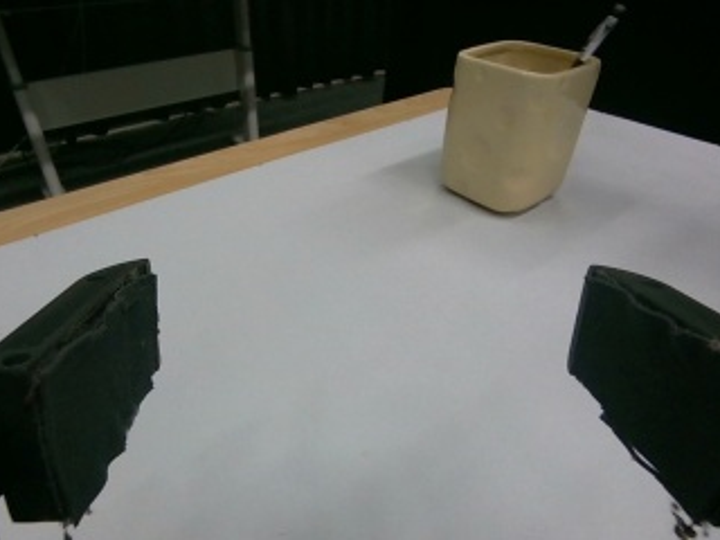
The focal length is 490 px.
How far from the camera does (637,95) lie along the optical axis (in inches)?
36.06

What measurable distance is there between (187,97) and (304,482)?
1780mm

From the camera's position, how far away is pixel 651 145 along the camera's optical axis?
1.748 ft

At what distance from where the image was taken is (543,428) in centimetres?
24.2

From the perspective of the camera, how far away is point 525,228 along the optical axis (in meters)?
0.39

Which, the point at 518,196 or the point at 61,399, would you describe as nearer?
the point at 61,399

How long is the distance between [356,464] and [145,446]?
97 mm

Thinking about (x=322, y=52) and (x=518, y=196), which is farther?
(x=322, y=52)

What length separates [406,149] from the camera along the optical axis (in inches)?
19.70

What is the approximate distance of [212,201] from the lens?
400 millimetres

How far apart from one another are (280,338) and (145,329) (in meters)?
0.19

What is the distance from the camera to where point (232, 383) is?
0.821 ft

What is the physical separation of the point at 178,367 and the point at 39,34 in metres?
1.83

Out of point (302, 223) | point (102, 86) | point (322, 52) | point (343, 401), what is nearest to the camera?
point (343, 401)

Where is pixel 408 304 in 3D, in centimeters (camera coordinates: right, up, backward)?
(2.9, -2.2, -30.9)

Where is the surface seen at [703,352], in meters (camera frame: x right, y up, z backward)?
(0.047, -0.011, -0.070)

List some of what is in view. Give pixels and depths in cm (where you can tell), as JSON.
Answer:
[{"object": "thin dark stick", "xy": [599, 34]}, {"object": "cup", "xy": [516, 124], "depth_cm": 35.3}]

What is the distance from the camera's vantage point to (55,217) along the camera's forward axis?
401 millimetres
